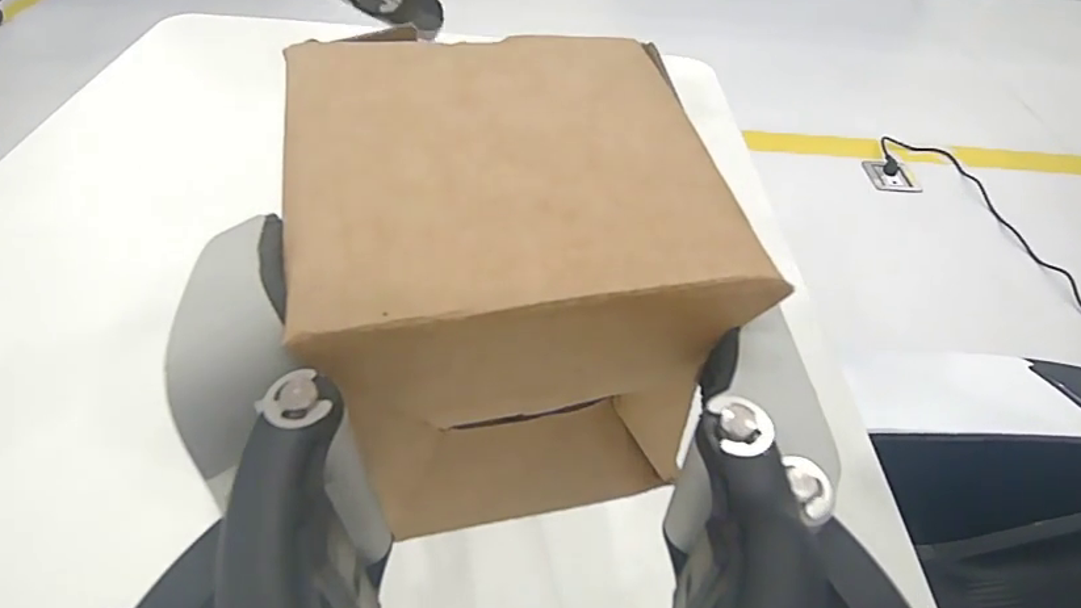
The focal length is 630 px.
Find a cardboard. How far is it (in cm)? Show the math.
Pixel: (523, 251)
Edge pixels: (287, 292), (781, 279)
Size in the image = √((781 - 287)² + (292 - 279)²) = 494 px
Real size ≈ 7.6 cm
Distance from the camera = focal length × real size / size in the image = 630 × 7.6 / 494 = 9.7 cm
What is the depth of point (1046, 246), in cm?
144.1
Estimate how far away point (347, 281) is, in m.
0.092
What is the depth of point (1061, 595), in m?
0.542
